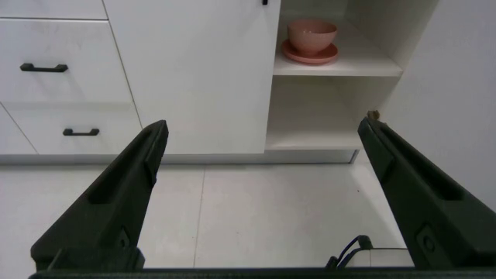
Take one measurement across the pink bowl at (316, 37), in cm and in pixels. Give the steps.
Physical span ≈ 12.8 cm
Endpoints: (288, 37), (334, 37)
Span in the image = 334 − 288 = 46 px
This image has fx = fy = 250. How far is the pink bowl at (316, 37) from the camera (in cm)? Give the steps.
Distance from the camera = focal length × physical span ÷ span in the image = 250 × 12.8 ÷ 46 = 69.6 cm
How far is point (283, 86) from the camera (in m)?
1.098
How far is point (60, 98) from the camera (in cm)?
70.2
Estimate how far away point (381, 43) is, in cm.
80.2
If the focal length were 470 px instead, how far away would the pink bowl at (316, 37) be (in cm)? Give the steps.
Distance from the camera = focal length × physical span ÷ span in the image = 470 × 12.8 ÷ 46 = 130.8 cm
